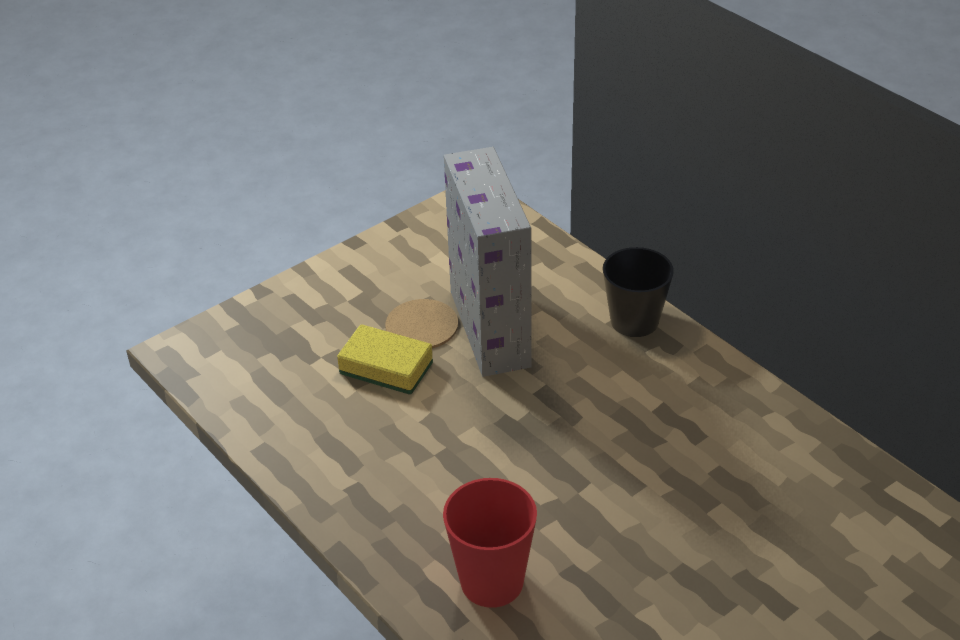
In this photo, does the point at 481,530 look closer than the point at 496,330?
Yes

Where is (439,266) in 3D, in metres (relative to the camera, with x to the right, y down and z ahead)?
(-0.050, -0.066, 1.716)

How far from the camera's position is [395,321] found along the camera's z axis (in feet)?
5.36

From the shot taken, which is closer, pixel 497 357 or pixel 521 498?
pixel 521 498

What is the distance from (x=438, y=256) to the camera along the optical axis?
173.1 cm

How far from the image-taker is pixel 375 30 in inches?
138.59

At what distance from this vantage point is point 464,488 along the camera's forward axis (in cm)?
130.8

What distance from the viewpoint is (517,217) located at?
1.46m

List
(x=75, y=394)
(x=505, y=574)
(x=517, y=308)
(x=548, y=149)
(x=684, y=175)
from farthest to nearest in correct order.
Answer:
(x=548, y=149), (x=75, y=394), (x=684, y=175), (x=517, y=308), (x=505, y=574)

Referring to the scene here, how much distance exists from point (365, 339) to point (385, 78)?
6.153 ft

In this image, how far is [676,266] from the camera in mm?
1915

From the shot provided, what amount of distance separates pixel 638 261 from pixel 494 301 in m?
0.21

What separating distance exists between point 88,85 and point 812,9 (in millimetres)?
1826

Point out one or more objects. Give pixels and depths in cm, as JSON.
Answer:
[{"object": "box", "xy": [489, 260], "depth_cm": 145.7}, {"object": "cup", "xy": [490, 525], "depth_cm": 134.5}]

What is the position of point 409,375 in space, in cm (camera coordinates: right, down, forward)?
(-7.8, 6.1, 153.0)

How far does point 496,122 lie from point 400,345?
1702 mm

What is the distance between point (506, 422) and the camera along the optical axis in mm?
1512

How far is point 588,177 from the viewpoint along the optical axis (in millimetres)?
1986
